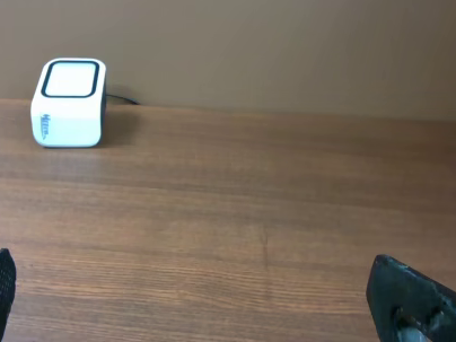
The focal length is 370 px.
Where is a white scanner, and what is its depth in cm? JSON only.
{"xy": [68, 99], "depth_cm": 48.0}
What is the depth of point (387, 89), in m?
0.611
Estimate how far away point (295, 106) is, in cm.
63.1
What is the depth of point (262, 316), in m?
0.280
